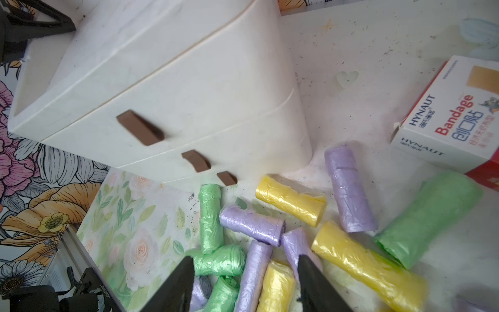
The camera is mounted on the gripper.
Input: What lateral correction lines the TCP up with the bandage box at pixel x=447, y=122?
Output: 21.8 cm right
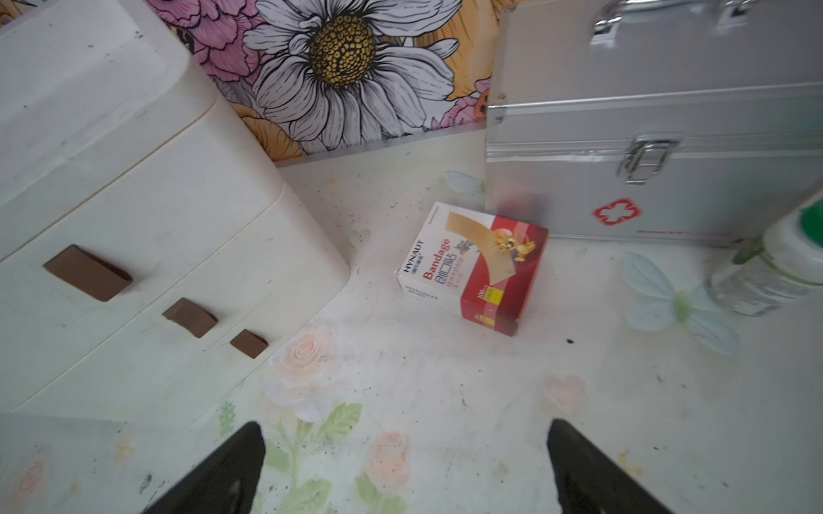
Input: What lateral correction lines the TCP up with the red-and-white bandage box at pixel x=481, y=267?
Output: 7.7 cm right
